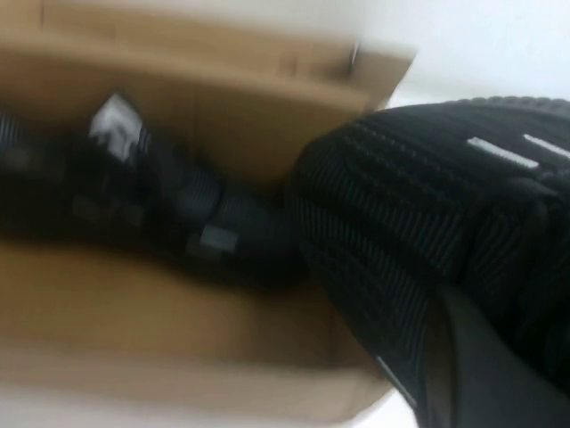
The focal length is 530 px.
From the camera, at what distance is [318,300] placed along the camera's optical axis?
1.320 feet

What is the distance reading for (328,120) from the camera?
381mm

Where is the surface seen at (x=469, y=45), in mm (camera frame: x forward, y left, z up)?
(536, -191, 174)

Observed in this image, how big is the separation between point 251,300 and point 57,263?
14.2 centimetres

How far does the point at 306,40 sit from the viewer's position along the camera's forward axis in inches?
20.85

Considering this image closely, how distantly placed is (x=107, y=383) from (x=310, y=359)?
0.446ft

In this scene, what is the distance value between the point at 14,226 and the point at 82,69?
0.390 ft

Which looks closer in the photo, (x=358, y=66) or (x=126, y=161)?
(x=126, y=161)

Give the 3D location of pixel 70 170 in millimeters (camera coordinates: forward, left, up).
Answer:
(352, 135, 32)

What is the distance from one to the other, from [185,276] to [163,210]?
0.06 metres

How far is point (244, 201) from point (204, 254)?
4.7 cm

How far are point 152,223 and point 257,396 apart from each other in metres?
0.13

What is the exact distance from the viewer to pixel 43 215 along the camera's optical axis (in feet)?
1.21

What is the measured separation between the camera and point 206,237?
36.9 cm

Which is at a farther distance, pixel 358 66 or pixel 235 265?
pixel 358 66

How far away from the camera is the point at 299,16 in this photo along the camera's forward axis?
1.705ft

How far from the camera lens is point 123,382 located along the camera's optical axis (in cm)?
30.6

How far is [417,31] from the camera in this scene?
20.74 inches

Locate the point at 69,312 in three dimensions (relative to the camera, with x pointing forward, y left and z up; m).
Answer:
(0.371, 0.143, -0.064)

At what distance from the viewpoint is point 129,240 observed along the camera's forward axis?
1.233 feet

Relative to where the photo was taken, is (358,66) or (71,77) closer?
(71,77)
